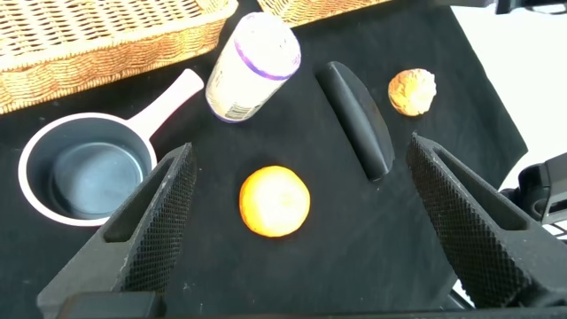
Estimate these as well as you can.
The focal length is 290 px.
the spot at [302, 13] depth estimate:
40.7cm
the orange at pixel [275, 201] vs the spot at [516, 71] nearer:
The orange at pixel [275, 201]
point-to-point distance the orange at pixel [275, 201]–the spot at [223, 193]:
6.0cm
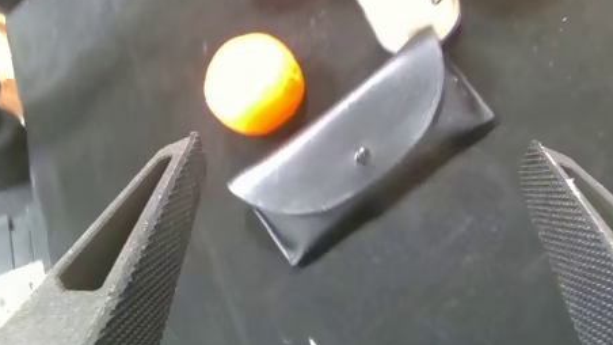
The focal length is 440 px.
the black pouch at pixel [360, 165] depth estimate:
27.4cm
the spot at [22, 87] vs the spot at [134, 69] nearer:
The spot at [134, 69]
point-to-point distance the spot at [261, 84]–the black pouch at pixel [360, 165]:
10.0cm
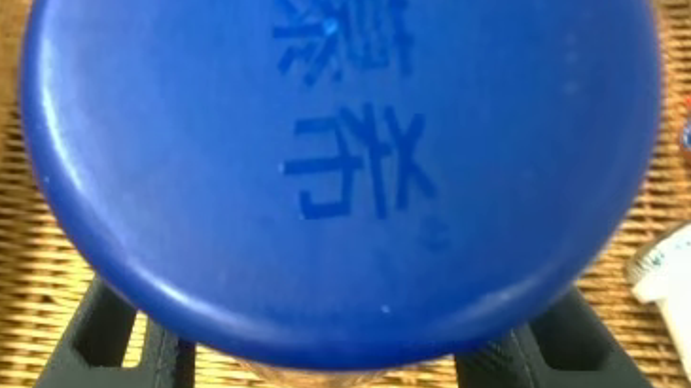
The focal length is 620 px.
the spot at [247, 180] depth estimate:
5.6cm
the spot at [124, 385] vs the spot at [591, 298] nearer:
The spot at [124, 385]
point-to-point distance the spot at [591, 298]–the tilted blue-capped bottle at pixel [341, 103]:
20.8cm
